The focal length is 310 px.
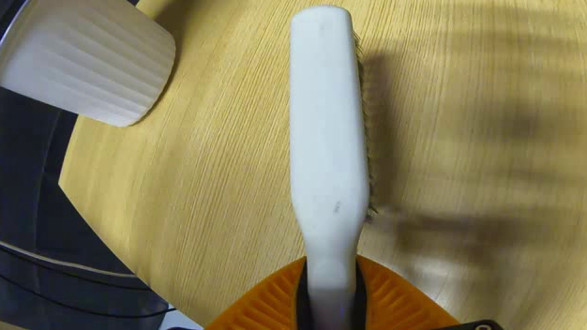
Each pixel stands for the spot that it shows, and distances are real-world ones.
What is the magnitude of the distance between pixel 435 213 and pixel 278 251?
110 mm

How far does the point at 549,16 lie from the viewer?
13.1cm

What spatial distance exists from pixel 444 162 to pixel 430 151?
1.2 centimetres

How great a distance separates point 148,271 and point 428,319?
0.285m

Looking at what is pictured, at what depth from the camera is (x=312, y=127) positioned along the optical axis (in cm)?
11.0

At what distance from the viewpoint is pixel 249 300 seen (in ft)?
0.332

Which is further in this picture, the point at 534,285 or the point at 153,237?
the point at 153,237

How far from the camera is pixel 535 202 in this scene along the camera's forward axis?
131 millimetres

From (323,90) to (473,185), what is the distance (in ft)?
0.366

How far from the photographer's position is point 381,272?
0.114 m

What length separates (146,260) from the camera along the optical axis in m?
0.278

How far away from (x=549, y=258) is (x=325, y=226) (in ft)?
0.466

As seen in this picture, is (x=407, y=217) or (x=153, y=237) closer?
(x=407, y=217)

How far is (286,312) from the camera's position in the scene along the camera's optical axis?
9.2cm

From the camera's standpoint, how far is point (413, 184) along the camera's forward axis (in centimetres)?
17.1

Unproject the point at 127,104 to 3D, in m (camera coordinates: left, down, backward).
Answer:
(0.180, -0.067, -0.283)

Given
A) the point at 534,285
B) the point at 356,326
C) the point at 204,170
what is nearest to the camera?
the point at 356,326

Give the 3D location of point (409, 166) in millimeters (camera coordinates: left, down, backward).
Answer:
(-70, 2, -173)

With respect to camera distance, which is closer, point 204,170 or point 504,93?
point 504,93

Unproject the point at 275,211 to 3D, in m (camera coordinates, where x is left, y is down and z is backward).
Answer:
(0.013, 0.038, -0.213)

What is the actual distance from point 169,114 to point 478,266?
307 mm

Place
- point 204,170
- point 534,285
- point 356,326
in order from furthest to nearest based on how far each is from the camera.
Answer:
point 204,170
point 534,285
point 356,326

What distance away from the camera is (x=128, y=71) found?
25.6 cm
